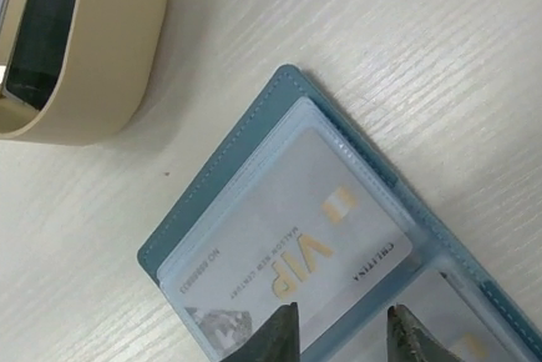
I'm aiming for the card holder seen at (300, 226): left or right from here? My answer: left.
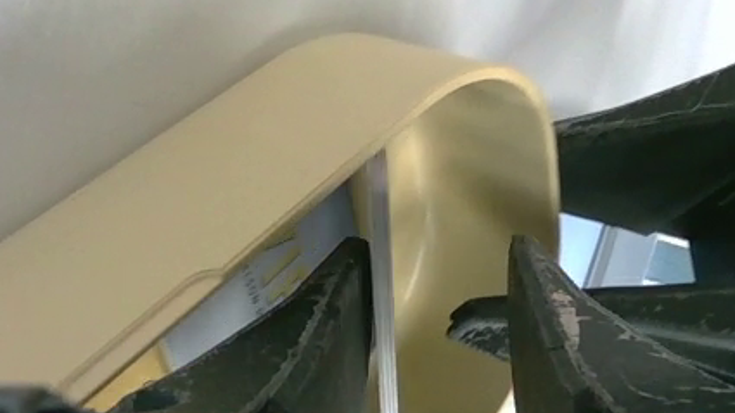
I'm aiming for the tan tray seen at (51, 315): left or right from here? My answer: left.
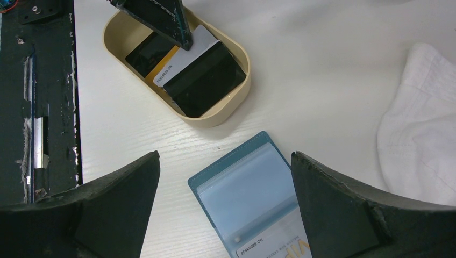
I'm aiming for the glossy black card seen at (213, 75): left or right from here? My answer: left.
